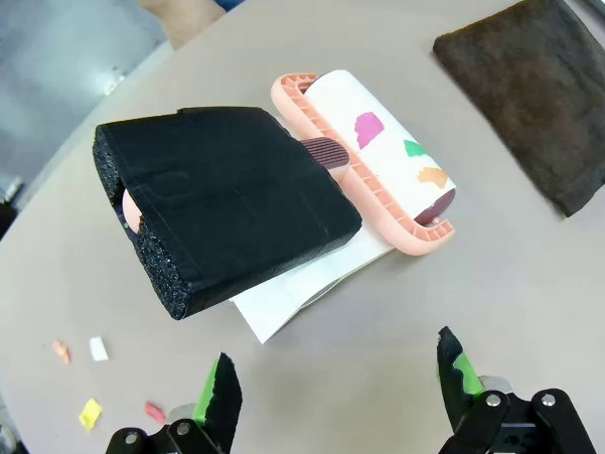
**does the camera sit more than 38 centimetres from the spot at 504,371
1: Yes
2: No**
2: No

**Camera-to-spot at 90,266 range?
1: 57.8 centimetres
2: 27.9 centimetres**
2: 27.9 centimetres

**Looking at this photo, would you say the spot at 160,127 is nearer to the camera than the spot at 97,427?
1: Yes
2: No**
1: Yes

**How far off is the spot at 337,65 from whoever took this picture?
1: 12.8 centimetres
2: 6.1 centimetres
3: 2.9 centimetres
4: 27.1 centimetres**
4: 27.1 centimetres

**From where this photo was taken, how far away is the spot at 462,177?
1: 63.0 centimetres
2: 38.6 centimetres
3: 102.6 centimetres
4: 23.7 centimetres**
4: 23.7 centimetres

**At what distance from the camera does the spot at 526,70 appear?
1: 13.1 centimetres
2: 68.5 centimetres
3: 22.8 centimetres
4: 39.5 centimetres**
3: 22.8 centimetres

